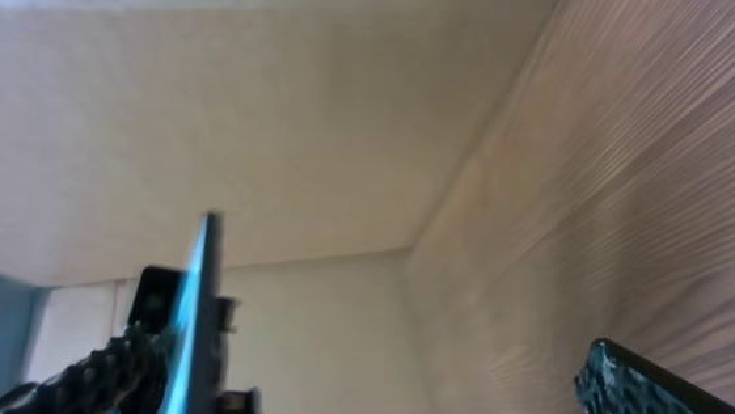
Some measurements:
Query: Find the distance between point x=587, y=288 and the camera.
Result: 37.4 centimeters or so.
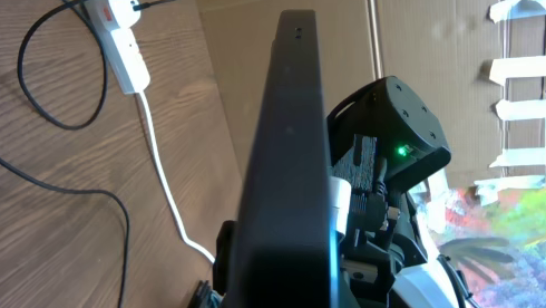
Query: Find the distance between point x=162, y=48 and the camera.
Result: 72.4 centimeters or so.
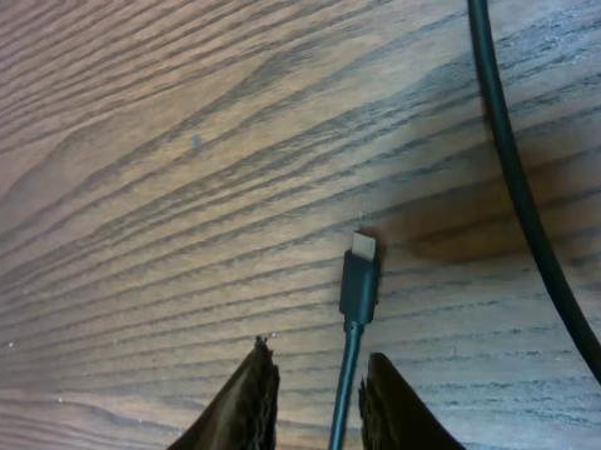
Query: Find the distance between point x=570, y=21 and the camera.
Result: 9.2 centimeters or so.
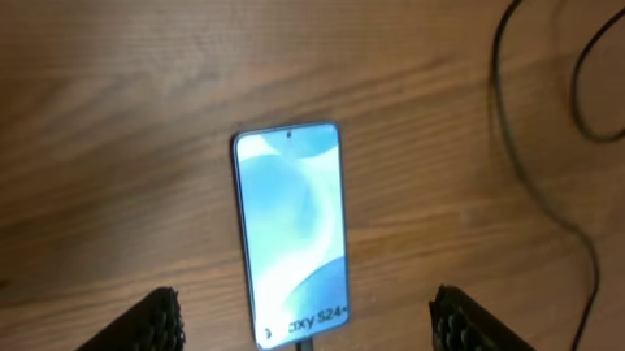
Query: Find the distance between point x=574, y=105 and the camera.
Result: 40.2 centimeters or so.
